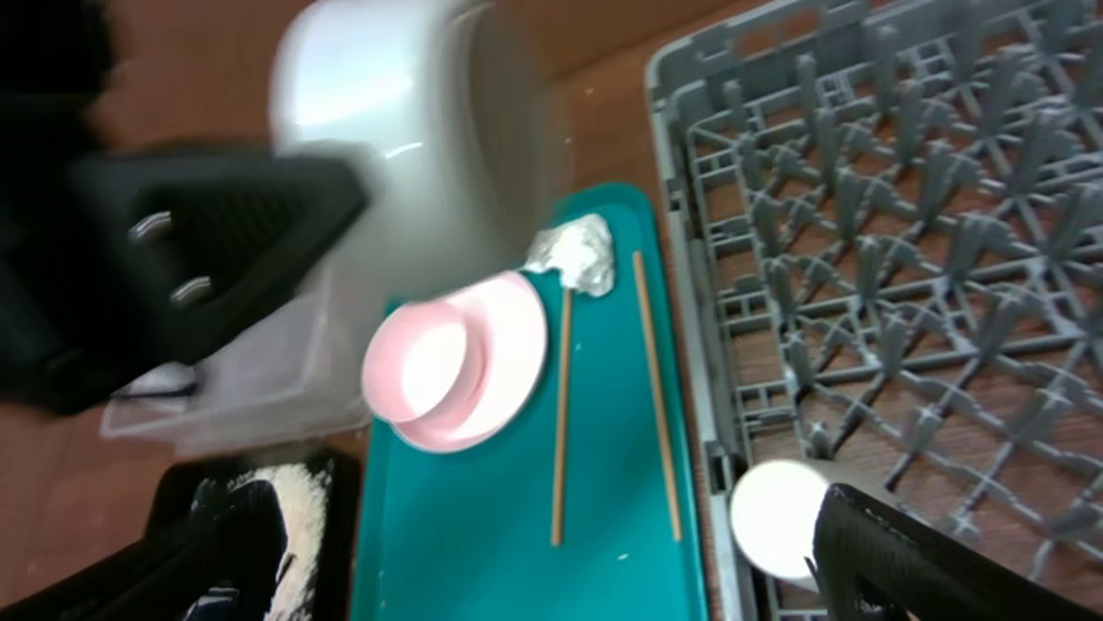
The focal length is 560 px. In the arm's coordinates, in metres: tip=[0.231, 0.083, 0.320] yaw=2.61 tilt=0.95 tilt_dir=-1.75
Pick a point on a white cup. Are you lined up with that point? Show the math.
White cup: at (783, 485)
Going straight down, the gripper lands at: (741, 554)
Gap right in the image ≈ 0.024 m
Gap up in the image ≈ 0.032 m
Image right, in the arm's axes = (cos(yaw), sin(yaw)) = (cos(2.61), sin(2.61)) = (-0.862, 0.507)
Image up, in the arm's axes = (-sin(yaw), cos(yaw)) = (-0.507, -0.862)
Move = gap right × image right + gap up × image up = 0.024 × (-0.862, 0.507) + 0.032 × (-0.507, -0.862) = (-0.037, -0.015) m
Target = tip + move = (0.231, 0.083) + (-0.037, -0.015) = (0.194, 0.068) m
Length of the move = √((-0.037)² + (-0.015)²) = 0.040 m
Lined up (within 0.02 m)? 0.040 ≥ 0.02, so no
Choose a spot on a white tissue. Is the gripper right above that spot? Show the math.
White tissue: at (573, 249)
Going straight down, the gripper lands at: (741, 554)
Gap right in the image ≈ -0.121 m
Gap up in the image ≈ 0.250 m
Image right, in the arm's axes = (cos(yaw), sin(yaw)) = (cos(2.61), sin(2.61)) = (-0.862, 0.507)
Image up, in the arm's axes = (-sin(yaw), cos(yaw)) = (-0.507, -0.862)
Move = gap right × image right + gap up × image up = -0.121 × (-0.862, 0.507) + 0.250 × (-0.507, -0.862) = (-0.022, -0.277) m
Target = tip + move = (0.231, 0.083) + (-0.022, -0.277) = (0.209, -0.194) m
Length of the move = √((-0.022)² + (-0.277)²) = 0.278 m
Lined up (within 0.02 m)? 0.278 ≥ 0.02, so no
